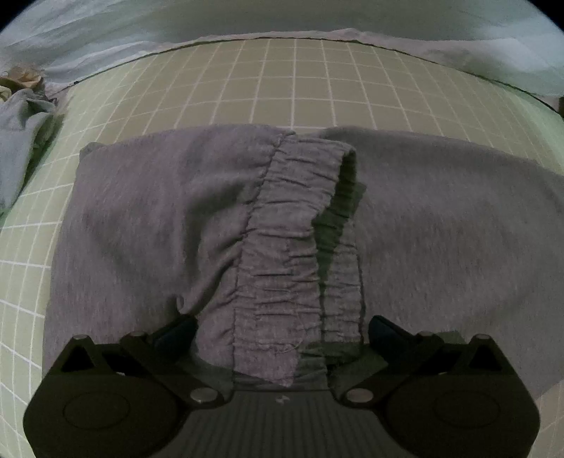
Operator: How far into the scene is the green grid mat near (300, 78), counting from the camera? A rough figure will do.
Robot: Estimated at 24 cm.
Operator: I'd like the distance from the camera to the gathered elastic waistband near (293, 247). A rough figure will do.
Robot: That's 11 cm.
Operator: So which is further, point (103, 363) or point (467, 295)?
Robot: Farther: point (467, 295)
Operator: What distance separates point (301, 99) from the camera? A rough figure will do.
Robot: Roughly 22 cm from the viewpoint.
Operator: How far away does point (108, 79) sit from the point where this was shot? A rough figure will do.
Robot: Maybe 29 cm.
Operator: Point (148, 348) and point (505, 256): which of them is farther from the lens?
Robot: Point (505, 256) lies farther out.
